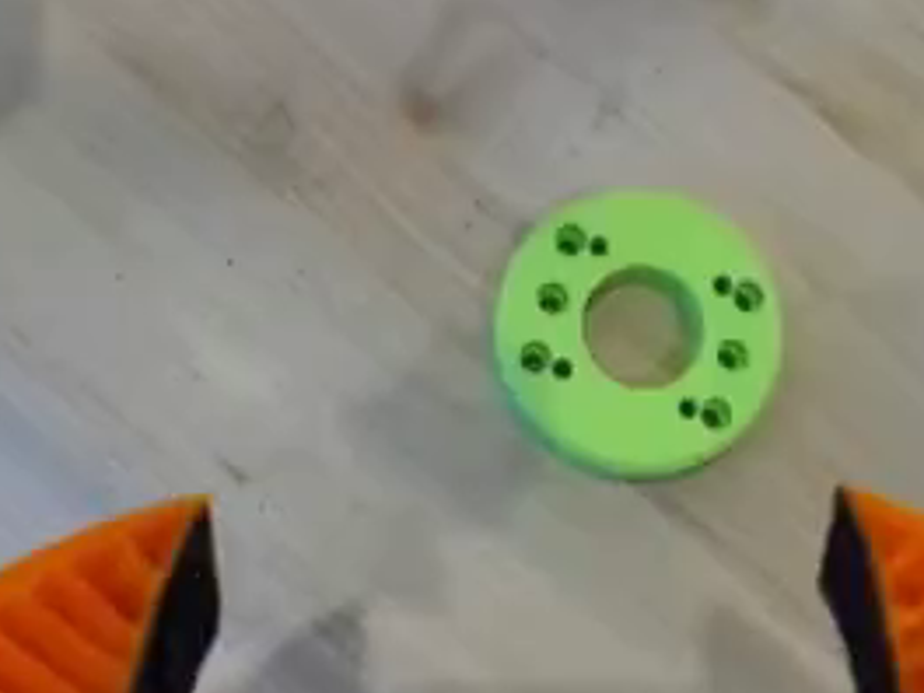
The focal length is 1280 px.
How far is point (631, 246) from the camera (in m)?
0.39
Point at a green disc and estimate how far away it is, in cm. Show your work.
Position in the image: (631, 432)
Endpoints: (495, 336), (782, 336)
Span in pixels = 782 - 495 = 287 px
Actual span: about 8.8 cm
Depth = focal length * actual span / span in pixels = 1280 * 8.8 / 287 = 39.2 cm
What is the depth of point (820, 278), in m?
0.42
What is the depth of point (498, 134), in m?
0.42
